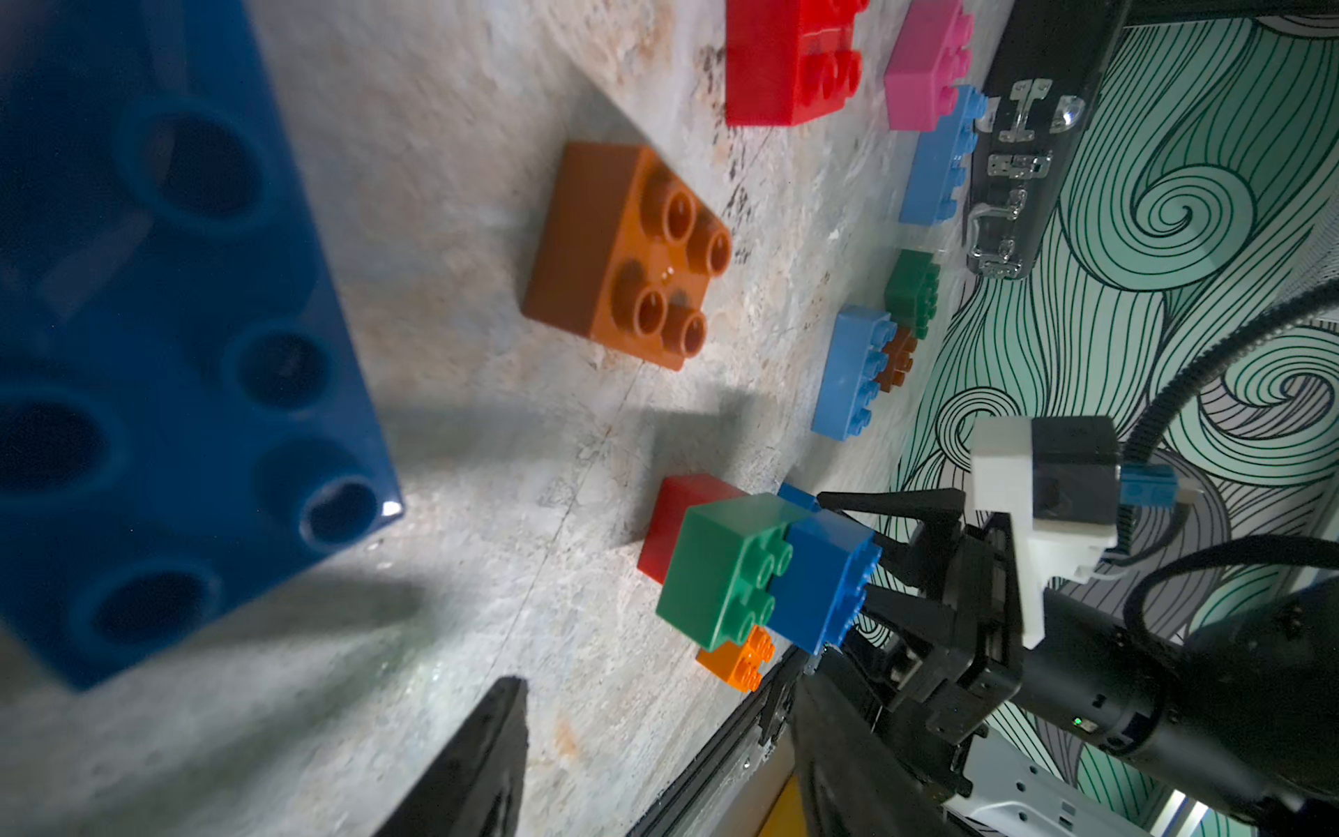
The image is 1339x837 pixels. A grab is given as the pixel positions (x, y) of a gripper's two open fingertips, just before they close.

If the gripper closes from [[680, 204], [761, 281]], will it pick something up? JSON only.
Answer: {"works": false, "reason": "finger_hits_object"}

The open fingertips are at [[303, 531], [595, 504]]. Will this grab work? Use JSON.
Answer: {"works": false, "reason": "misses"}

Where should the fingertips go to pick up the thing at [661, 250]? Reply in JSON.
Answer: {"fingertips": [[471, 397], [704, 183]]}

